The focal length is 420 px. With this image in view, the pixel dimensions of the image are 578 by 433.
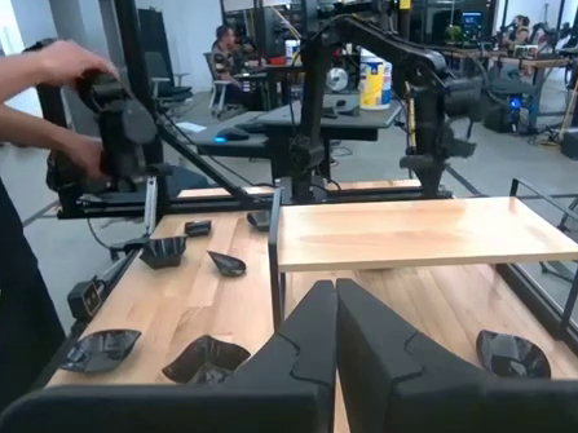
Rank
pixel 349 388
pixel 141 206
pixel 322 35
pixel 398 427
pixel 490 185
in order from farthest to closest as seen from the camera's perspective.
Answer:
pixel 490 185, pixel 141 206, pixel 322 35, pixel 349 388, pixel 398 427

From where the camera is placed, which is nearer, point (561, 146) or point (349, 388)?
point (349, 388)

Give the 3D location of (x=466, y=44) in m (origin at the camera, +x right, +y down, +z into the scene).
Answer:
(2.151, -2.084, 5.069)

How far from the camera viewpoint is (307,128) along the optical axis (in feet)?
3.229

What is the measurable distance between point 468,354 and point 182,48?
550.8cm

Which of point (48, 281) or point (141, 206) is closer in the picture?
point (141, 206)

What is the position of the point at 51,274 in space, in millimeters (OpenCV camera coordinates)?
(-1372, 336, 2443)

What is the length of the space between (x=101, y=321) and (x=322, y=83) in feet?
2.147

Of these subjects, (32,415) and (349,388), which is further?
(349,388)

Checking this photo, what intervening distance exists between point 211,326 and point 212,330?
0.011 meters

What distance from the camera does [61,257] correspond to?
261.6 centimetres

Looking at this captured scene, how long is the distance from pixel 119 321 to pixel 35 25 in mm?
5812

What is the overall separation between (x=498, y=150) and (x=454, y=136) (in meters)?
3.723

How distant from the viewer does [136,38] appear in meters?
0.916

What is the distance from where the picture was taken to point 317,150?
1.005 metres

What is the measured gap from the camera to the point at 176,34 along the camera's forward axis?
5.265 m

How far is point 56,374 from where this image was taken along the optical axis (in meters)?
0.552

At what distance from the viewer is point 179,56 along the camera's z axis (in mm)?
5347

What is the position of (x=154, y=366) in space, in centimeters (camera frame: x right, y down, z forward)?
(-18.6, 20.8, 58.2)

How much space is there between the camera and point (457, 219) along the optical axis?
62.3 cm

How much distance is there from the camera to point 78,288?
688mm

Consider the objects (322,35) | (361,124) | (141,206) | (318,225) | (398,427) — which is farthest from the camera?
(361,124)

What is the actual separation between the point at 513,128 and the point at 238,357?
504.7 cm
